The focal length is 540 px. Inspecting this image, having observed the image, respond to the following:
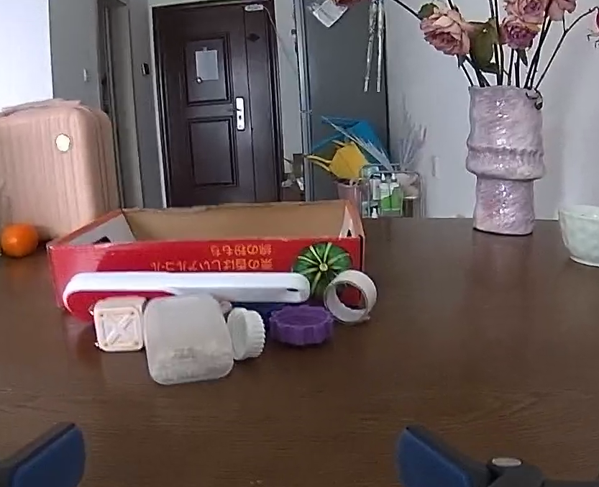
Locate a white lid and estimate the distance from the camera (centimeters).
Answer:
(247, 332), 39.5 centimeters

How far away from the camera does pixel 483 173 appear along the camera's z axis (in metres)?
0.83

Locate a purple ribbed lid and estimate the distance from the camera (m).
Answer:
(301,325), 0.424 m

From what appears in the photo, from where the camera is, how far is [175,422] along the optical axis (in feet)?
1.06

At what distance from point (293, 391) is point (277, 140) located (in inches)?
189.70

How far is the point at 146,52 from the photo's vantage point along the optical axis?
4.68 m

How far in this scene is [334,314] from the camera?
0.48m

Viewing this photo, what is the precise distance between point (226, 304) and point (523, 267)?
16.11 inches

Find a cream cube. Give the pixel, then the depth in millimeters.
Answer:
(120, 325), 425 millimeters

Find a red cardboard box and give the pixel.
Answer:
[206, 264]

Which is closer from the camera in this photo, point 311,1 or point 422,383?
point 422,383

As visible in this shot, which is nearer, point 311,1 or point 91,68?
point 311,1

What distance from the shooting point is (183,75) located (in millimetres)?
4907

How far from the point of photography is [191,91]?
16.187ft

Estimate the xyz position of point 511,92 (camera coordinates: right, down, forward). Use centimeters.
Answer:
(33.1, -23.9, 76.4)

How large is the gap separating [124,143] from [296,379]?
13.700 ft

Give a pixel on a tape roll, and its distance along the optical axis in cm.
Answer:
(351, 296), 50.0 cm

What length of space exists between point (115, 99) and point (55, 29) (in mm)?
1277

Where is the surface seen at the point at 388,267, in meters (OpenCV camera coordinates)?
(0.110, 0.028, 0.654)

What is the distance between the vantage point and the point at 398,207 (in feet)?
7.47

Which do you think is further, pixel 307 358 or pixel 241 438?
pixel 307 358

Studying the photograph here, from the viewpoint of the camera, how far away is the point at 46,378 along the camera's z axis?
37.9 cm
